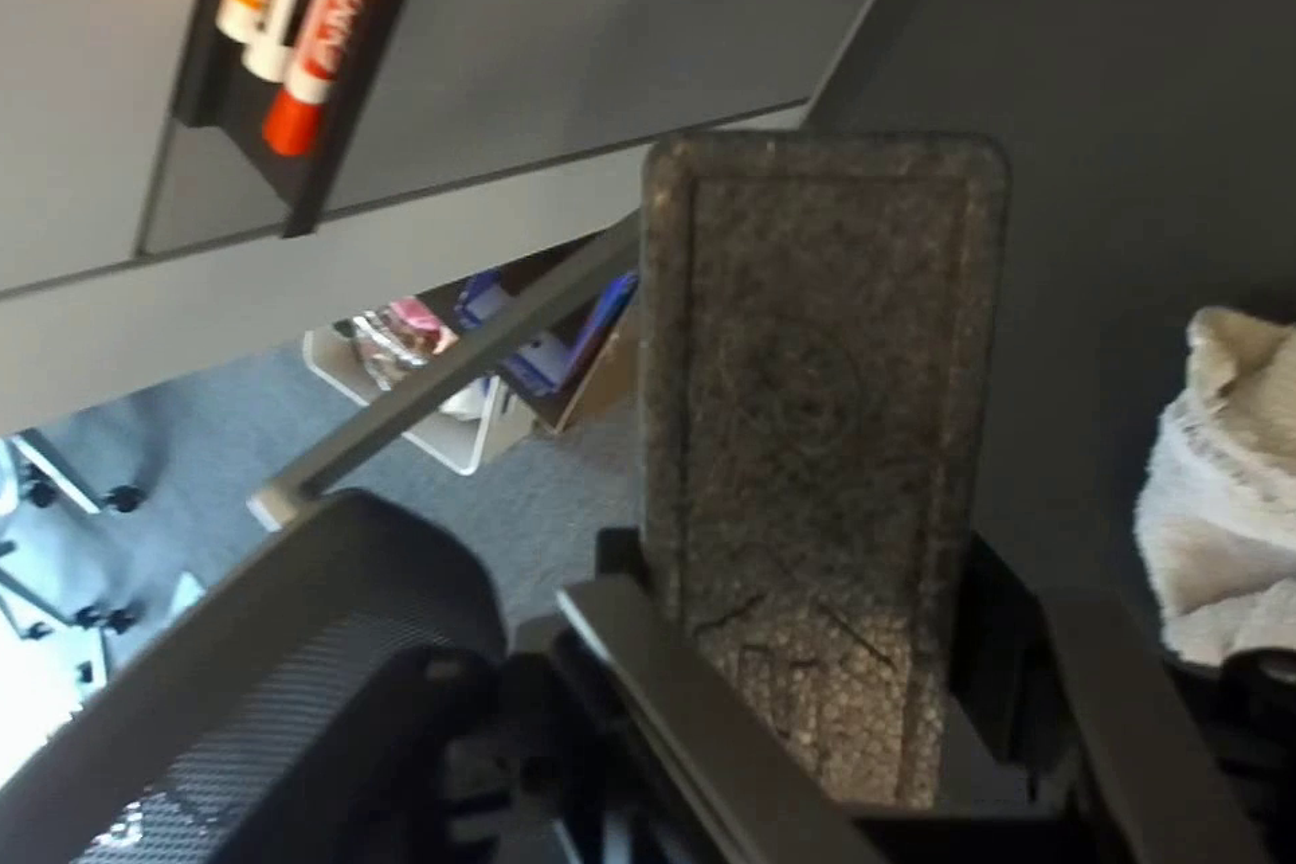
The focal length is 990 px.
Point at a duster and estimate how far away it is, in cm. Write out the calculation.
Location: (814, 378)
Endpoints: (645, 457), (975, 474)
Size in pixels = √((975 − 645)² + (474 − 457)²) = 330 px
Actual size ≈ 4.9 cm
Depth = focal length × actual size / size in pixels = 990 × 4.9 / 330 = 14.7 cm
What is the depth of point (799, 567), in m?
0.152
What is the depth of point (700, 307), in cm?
14.3
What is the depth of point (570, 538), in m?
1.618
